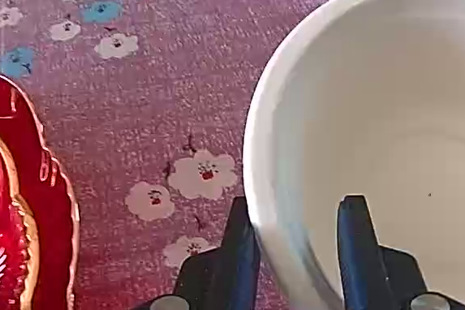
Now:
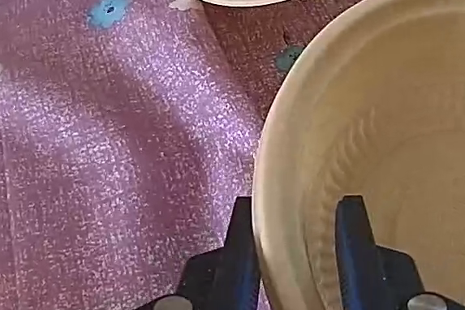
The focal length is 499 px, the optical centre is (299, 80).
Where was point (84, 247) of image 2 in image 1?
hidden
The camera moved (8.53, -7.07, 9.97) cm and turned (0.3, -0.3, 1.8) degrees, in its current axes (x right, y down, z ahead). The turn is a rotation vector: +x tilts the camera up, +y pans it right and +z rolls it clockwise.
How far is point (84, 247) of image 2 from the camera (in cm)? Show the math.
Same point in image 1: hidden, so can't triangulate
Depth by eye ≈ 14.8 cm
